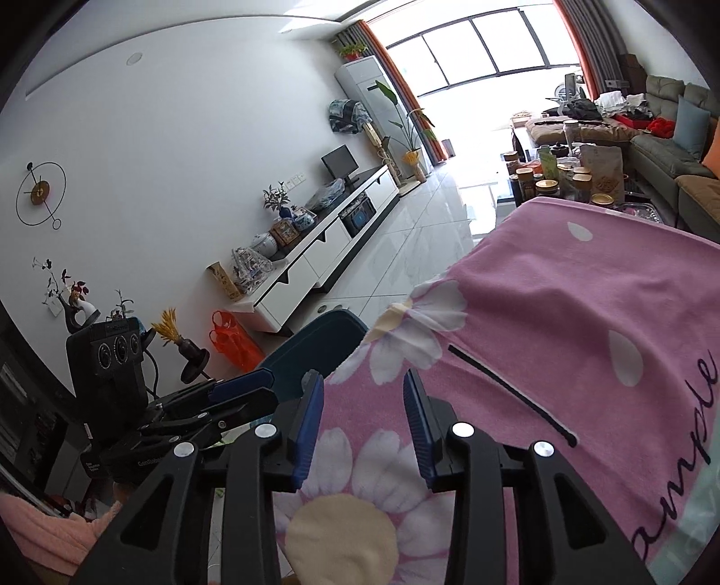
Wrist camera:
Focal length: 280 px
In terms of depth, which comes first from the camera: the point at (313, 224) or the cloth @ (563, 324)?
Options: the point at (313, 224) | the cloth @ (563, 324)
the cloth @ (563, 324)
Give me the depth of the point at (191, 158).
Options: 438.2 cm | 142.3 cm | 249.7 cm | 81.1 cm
142.3 cm
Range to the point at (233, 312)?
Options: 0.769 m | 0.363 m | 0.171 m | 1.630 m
1.630 m
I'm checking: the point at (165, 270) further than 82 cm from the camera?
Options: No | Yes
Yes
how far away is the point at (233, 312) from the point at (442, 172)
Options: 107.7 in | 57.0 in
107.7 in
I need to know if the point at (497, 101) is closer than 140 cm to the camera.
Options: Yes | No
No
